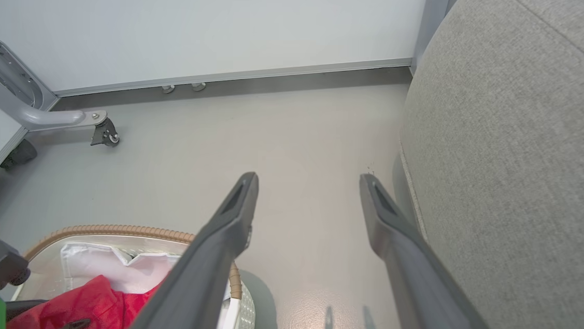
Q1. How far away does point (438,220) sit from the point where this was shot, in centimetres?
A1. 24 centimetres

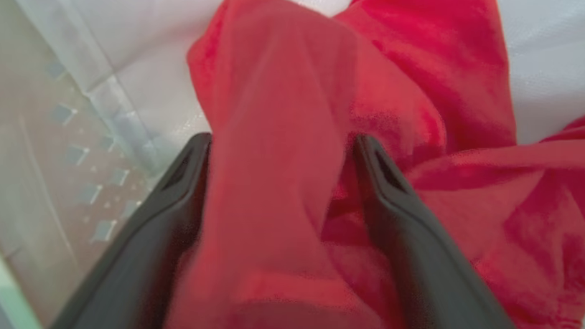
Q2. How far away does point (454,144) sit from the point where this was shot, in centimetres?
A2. 13 centimetres

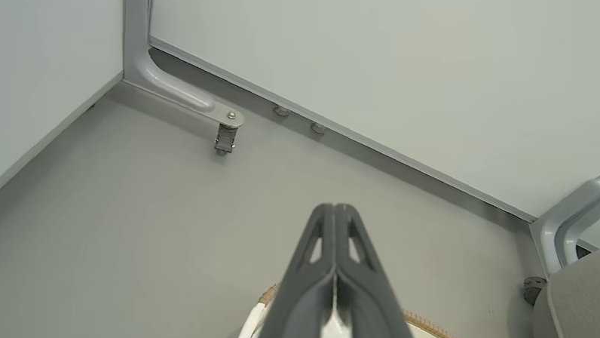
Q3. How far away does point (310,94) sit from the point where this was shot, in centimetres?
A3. 74 centimetres

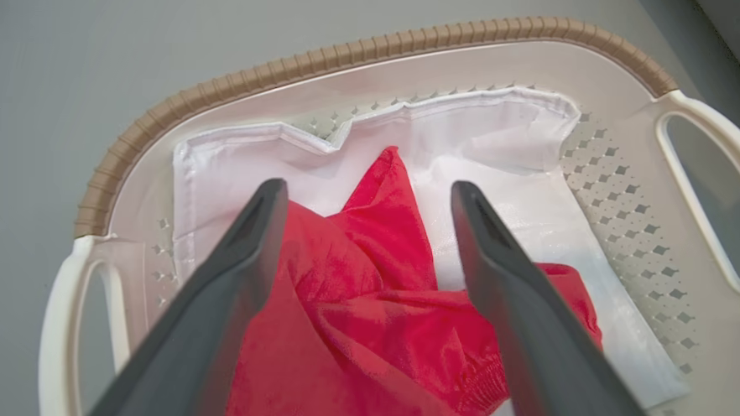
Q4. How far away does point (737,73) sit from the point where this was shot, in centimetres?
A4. 41 centimetres

